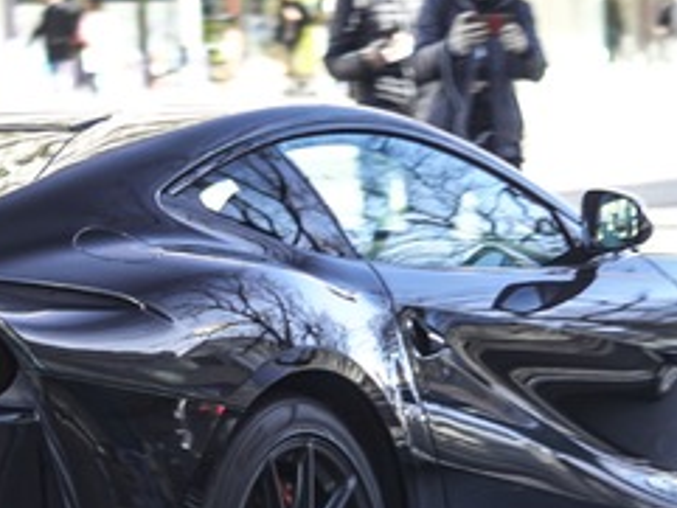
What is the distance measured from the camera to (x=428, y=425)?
20.4ft

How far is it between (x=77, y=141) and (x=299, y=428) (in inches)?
32.9

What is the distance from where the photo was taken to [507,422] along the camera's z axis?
647cm

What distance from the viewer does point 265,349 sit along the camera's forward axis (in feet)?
19.0

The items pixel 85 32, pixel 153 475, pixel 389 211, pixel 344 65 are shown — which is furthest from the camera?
pixel 85 32

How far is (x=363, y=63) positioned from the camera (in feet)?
41.9

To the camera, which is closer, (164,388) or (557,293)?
(164,388)

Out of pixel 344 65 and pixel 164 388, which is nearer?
pixel 164 388

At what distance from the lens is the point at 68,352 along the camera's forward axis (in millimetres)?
5442

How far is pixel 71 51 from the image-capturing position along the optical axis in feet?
132

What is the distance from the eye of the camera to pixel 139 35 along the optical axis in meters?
41.5

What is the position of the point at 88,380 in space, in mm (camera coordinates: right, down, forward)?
(-436, 220, 5458)

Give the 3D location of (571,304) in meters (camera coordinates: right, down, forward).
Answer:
(0.50, 0.11, 6.82)

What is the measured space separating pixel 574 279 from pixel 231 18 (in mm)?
36626

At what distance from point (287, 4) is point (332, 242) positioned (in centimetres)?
3731

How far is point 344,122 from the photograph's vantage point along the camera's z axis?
6.67 m

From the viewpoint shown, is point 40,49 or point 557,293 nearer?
point 557,293

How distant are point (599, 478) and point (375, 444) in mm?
776

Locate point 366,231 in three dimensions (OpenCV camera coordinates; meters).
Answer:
(0.06, -0.05, 6.46)

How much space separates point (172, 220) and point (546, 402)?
3.37ft

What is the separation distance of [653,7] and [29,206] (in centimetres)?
4633

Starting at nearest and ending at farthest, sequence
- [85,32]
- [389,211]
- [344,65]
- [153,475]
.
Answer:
1. [153,475]
2. [389,211]
3. [344,65]
4. [85,32]

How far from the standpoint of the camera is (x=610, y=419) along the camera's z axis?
6836mm
